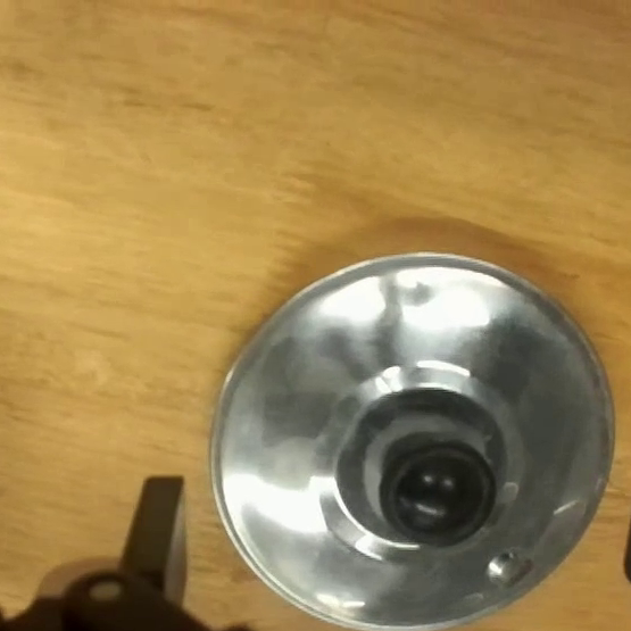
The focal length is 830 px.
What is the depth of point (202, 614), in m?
0.224
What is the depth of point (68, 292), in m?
0.197
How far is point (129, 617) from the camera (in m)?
0.107
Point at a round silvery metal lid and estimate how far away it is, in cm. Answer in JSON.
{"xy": [415, 428], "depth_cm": 19.0}
